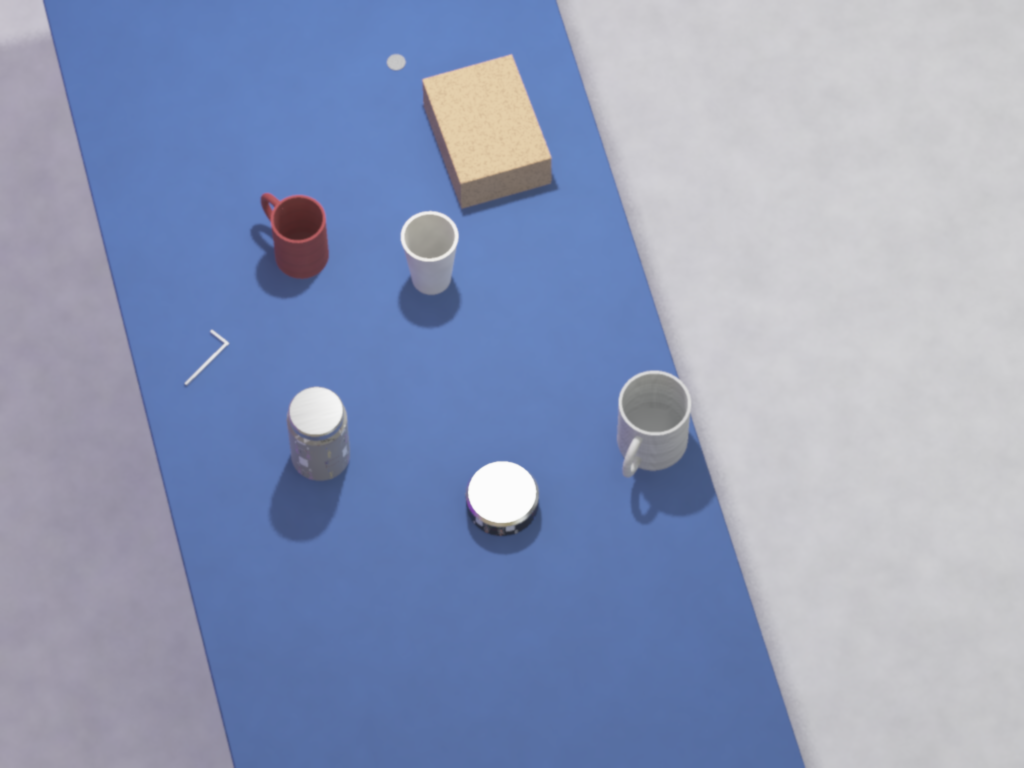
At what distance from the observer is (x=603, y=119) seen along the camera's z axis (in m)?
5.314

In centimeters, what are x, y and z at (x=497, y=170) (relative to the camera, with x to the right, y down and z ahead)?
(-1.8, -25.8, 442.8)

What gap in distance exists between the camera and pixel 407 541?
4.272m

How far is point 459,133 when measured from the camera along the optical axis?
14.605 ft

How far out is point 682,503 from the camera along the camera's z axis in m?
4.294

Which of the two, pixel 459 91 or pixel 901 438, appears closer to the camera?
pixel 459 91

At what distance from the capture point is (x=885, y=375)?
5.124 meters

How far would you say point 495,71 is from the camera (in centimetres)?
449.2

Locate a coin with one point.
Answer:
[396,62]

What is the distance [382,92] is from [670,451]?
2.041 ft

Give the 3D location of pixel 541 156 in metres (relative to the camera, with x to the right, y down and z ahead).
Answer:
(0.036, -0.275, 4.437)

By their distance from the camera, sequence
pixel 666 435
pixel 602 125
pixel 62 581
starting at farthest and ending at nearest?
pixel 602 125 > pixel 62 581 > pixel 666 435

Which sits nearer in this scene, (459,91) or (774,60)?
(459,91)

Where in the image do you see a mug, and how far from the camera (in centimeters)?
(298, 234), 445.4 centimeters

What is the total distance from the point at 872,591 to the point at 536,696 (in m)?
0.918

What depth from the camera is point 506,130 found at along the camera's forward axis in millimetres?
4453

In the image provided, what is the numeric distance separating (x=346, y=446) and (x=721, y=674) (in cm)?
51.0

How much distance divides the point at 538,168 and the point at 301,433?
48.4cm

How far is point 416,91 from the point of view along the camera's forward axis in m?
4.551
